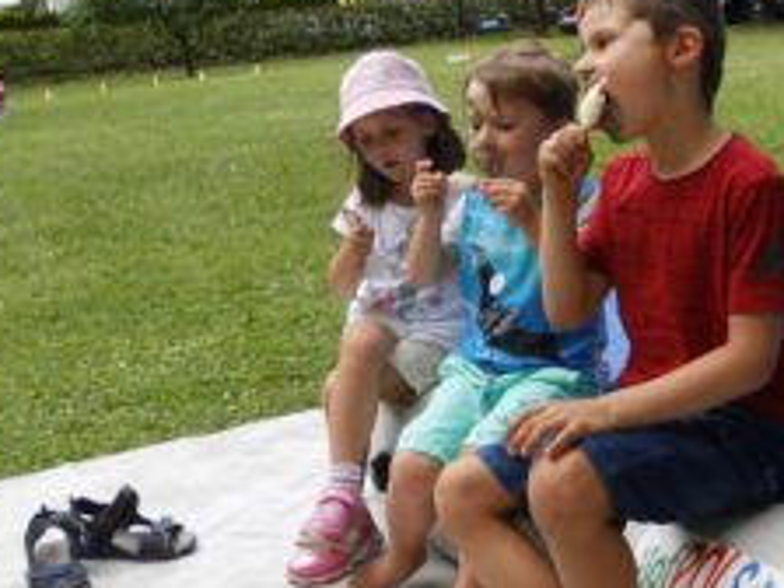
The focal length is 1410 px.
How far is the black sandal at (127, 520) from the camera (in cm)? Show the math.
Edges: (78, 541), (197, 541)
Real span ≈ 32.1 cm
Span in pixels = 197 − 78 = 119 px
Distance = focal length × real span / span in pixels = 1410 × 32.1 / 119 = 380.3 cm
